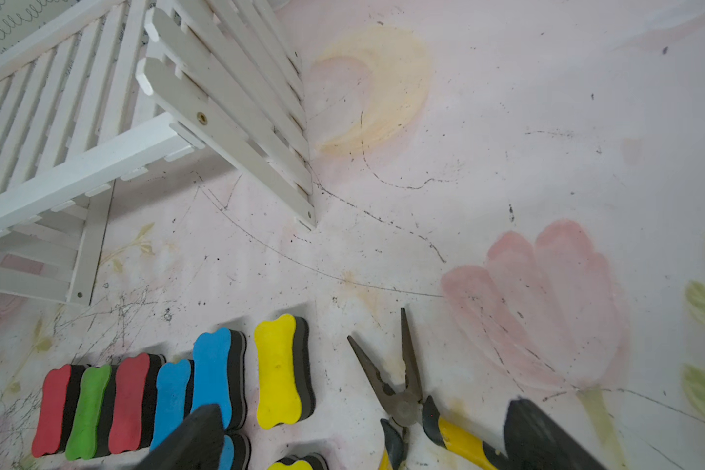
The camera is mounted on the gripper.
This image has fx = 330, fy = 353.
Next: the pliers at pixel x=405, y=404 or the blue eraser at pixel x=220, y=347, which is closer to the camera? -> The pliers.
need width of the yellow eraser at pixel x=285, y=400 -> 3.7 cm.
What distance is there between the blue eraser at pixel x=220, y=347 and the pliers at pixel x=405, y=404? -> 15.4 cm.
